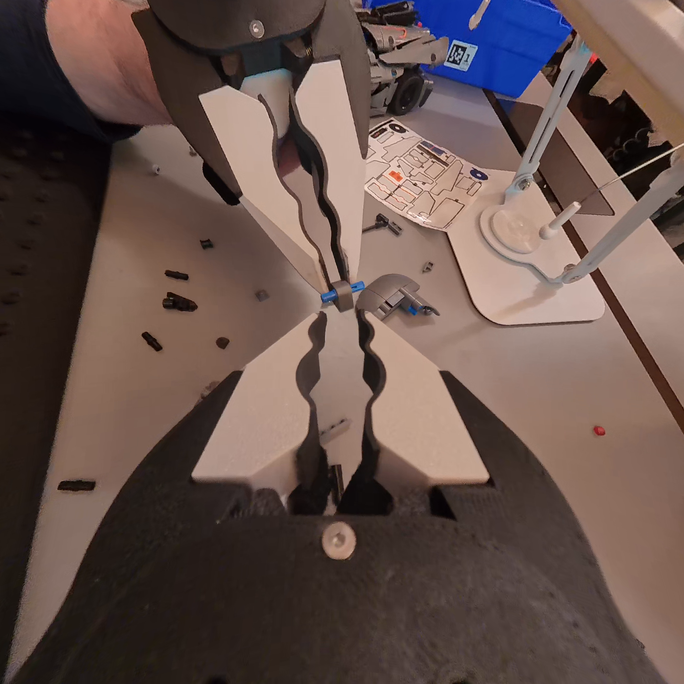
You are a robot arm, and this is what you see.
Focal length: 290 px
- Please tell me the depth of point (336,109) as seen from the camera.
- Around 13.3 centimeters.
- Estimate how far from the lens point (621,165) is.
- It's about 142.3 centimeters away.
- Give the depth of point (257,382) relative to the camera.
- Somewhere near 8.8 centimeters.
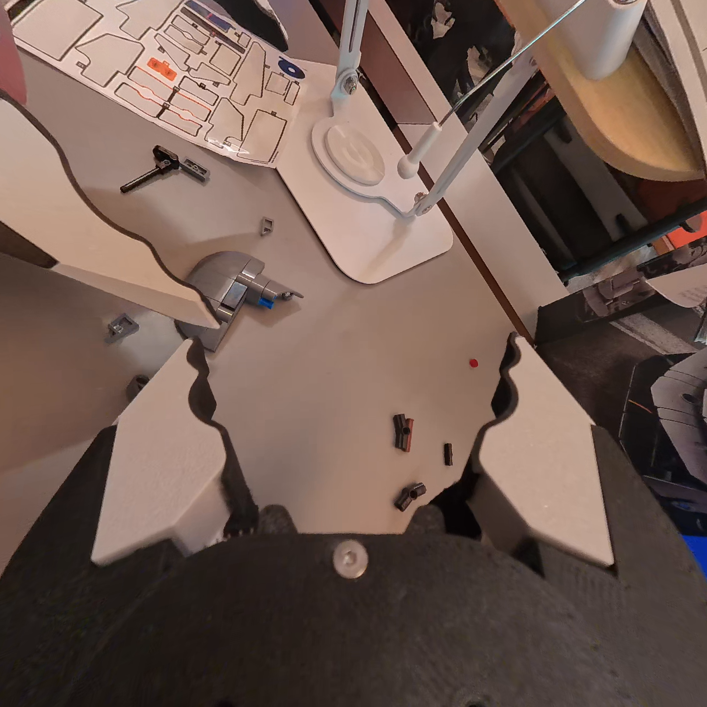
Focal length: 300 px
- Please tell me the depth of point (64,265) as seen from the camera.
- Around 8.9 centimeters.
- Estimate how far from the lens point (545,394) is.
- It's about 9.0 centimeters away.
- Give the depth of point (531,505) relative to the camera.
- Somewhere near 6.1 centimeters.
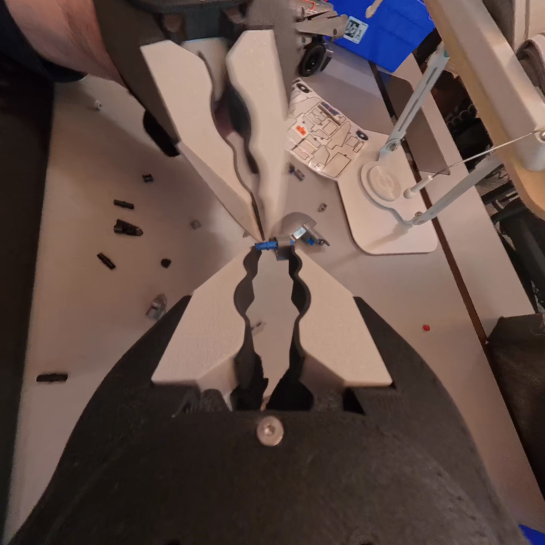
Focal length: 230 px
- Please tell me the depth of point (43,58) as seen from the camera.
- Around 19.3 centimeters.
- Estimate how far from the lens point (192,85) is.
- It's about 10.8 centimeters away.
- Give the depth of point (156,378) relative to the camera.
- Somewhere near 6.3 centimeters.
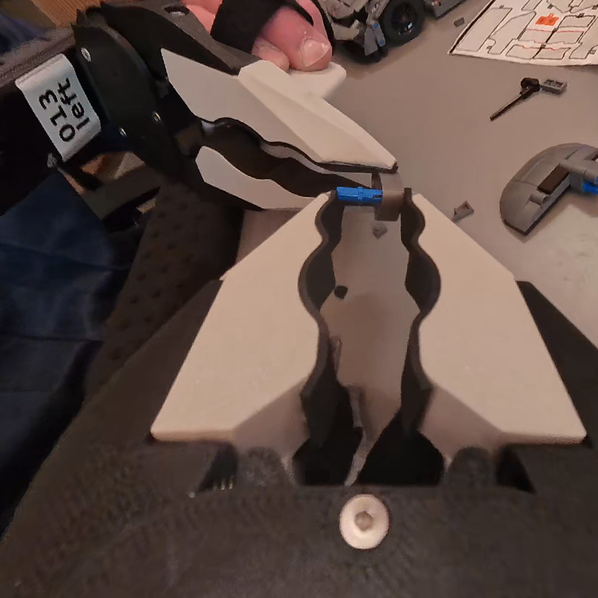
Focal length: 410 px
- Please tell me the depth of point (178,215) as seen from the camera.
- Around 37.7 centimeters.
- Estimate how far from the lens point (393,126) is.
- It's about 31.6 centimeters away.
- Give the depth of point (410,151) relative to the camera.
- Somewhere near 29.2 centimeters.
